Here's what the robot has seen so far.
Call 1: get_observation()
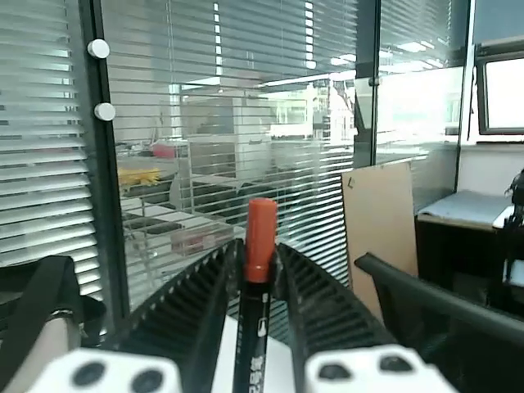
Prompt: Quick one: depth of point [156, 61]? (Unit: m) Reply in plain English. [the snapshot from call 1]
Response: Looks like 0.691 m.

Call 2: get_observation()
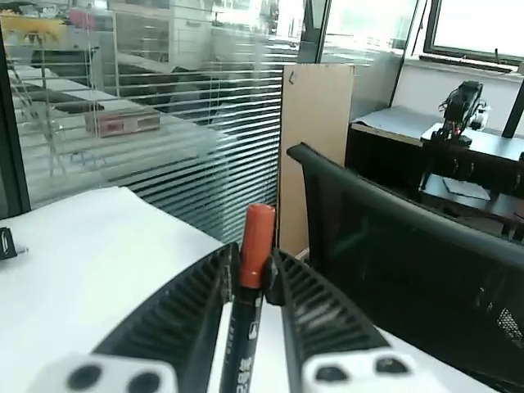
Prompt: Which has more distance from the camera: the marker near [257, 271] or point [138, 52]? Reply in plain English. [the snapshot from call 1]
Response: Looks like point [138, 52].

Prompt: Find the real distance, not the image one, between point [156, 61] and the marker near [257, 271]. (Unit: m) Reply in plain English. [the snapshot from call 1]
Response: Straight line: 0.658 m.

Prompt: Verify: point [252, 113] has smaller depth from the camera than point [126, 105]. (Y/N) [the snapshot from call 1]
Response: N

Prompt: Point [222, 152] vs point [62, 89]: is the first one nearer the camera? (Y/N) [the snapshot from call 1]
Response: N

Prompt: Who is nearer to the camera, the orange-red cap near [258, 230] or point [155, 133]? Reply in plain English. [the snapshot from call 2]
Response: Should be the orange-red cap near [258, 230].

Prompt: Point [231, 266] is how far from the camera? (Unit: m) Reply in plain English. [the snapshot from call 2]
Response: 0.124 m from the camera.

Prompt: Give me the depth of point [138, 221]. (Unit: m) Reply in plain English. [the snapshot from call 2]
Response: 0.600 m, roughly.

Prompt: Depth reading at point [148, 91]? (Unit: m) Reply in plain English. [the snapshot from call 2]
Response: I'd say 0.762 m.

